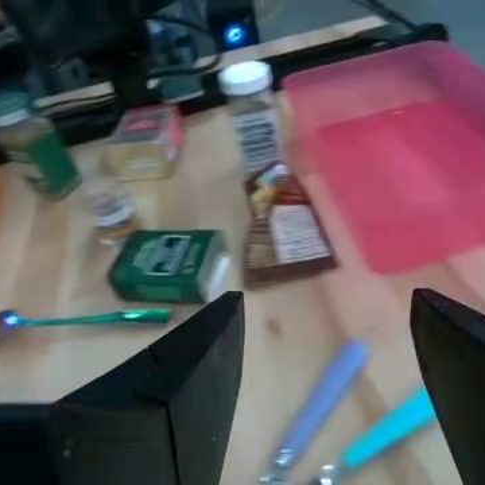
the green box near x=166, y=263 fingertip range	27 centimetres
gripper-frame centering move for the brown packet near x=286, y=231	2 centimetres to the left, 7 centimetres down
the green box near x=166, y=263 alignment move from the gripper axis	12 centimetres to the left, 8 centimetres down
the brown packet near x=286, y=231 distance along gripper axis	28 centimetres
